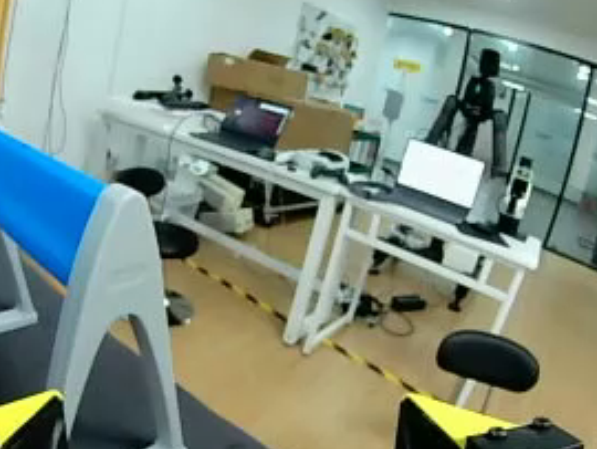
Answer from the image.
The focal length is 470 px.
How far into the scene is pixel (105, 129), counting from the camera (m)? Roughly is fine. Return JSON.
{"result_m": 2.80}
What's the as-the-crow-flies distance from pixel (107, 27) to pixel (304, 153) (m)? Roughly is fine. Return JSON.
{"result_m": 1.59}
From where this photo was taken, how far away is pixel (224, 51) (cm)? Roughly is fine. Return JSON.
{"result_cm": 346}
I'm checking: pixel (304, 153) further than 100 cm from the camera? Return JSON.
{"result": true}
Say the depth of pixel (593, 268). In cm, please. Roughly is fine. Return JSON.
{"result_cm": 470}
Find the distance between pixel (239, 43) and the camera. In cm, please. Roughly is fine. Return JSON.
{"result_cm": 357}
